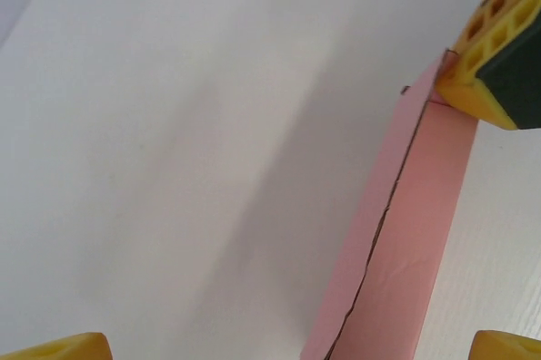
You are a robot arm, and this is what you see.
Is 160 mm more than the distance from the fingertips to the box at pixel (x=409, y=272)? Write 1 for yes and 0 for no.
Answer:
1
